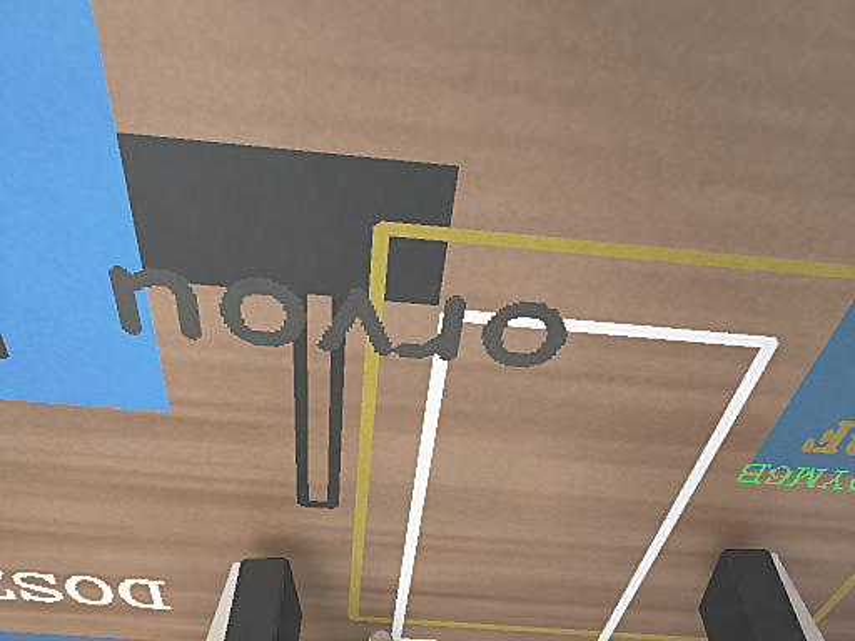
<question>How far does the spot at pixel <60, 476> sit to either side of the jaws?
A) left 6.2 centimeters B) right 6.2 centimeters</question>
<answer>A) left 6.2 centimeters</answer>
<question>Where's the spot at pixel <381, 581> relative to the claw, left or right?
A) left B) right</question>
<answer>A) left</answer>
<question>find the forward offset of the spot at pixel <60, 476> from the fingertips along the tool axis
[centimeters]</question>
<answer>0.6 centimeters</answer>
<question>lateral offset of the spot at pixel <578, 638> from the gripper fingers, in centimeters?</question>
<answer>right 1.6 centimeters</answer>
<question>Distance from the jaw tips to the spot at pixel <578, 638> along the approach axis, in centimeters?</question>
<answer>0.5 centimeters</answer>
